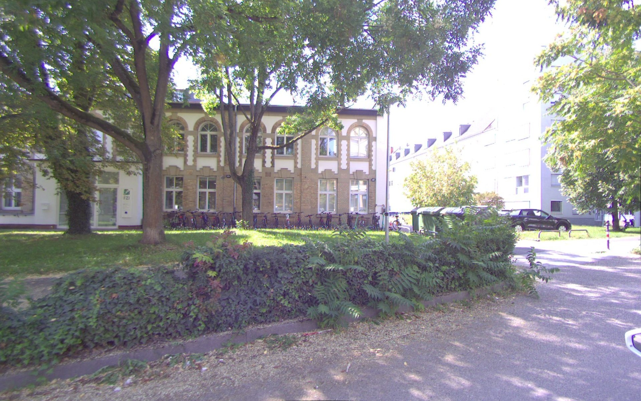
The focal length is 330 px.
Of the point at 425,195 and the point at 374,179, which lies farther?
the point at 425,195

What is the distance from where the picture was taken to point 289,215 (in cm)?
2161

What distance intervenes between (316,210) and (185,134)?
970cm

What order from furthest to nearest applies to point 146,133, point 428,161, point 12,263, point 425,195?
point 428,161 → point 425,195 → point 146,133 → point 12,263

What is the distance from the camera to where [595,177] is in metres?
27.1

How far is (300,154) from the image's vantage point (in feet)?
71.0

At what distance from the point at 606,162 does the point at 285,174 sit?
16.0 meters

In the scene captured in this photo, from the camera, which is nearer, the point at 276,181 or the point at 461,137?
the point at 276,181

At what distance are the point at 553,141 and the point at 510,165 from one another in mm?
35134

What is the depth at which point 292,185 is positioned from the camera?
853 inches

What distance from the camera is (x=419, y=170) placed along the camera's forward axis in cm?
3765

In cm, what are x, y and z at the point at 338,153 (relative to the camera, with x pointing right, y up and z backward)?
(104, 316, -2192)

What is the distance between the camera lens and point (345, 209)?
22.0 m

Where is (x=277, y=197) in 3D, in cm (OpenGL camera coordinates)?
(-305, 35, -2229)

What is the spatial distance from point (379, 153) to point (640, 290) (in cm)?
1679

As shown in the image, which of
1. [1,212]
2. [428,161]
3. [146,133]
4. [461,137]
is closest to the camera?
[146,133]

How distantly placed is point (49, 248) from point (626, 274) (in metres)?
13.5

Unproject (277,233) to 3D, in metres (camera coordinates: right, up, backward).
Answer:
(-1.86, -1.19, -13.42)

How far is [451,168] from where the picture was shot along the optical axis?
35.3m

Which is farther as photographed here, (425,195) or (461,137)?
(461,137)

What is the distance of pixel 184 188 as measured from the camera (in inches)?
829

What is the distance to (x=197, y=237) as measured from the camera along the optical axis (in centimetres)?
1131

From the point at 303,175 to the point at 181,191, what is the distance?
7932 millimetres
